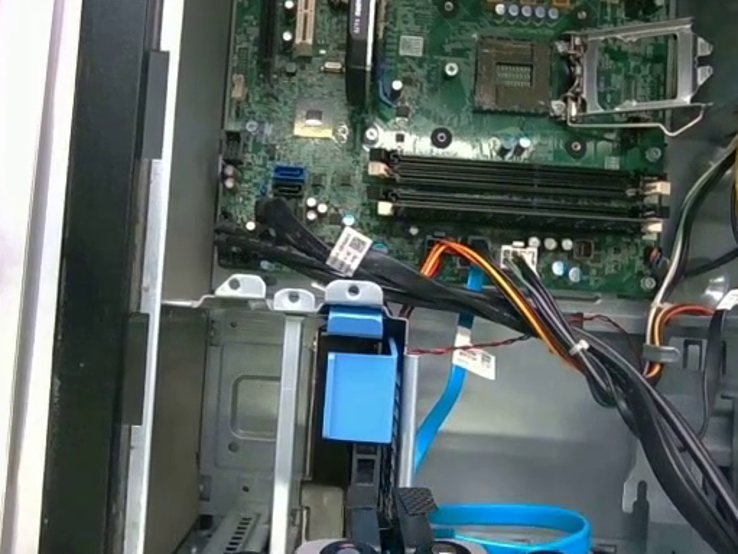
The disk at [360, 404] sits 17.0 centimeters from the camera.
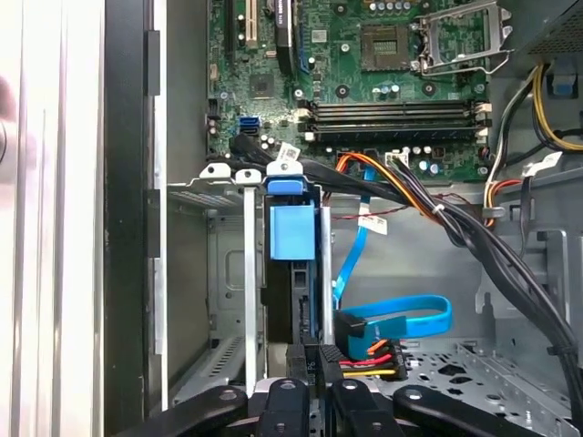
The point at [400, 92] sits 31.4 centimeters from the camera.
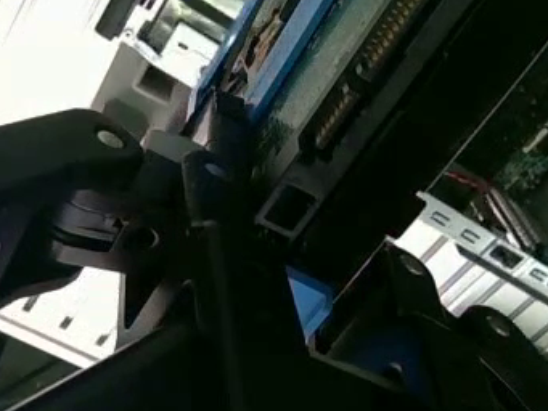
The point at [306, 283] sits 12.7 centimeters from the camera.
